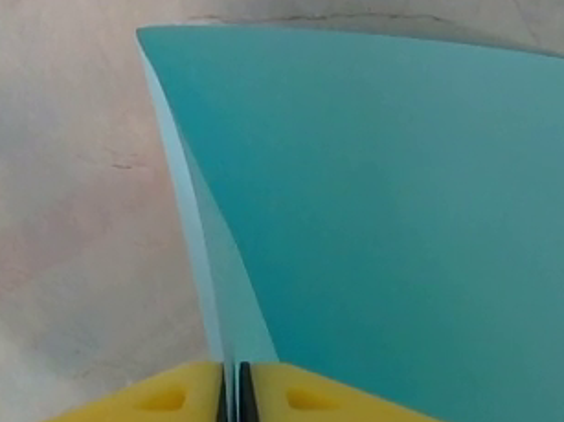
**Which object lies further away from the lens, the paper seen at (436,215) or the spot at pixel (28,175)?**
The spot at pixel (28,175).

